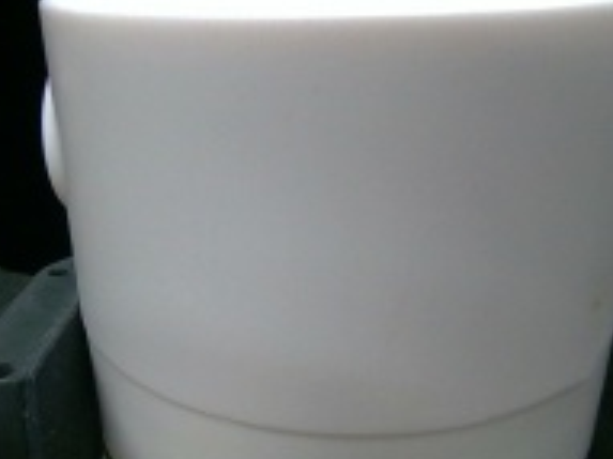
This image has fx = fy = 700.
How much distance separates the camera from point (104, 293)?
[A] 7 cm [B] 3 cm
A
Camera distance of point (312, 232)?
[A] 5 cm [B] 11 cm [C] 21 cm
A
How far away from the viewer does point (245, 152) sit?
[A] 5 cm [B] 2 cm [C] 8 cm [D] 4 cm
A
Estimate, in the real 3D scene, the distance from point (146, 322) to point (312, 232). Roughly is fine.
2 cm.
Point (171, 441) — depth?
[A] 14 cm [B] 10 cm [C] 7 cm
C
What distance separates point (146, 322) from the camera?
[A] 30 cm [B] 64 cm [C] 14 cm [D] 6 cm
D
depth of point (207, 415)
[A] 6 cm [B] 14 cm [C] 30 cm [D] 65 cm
A
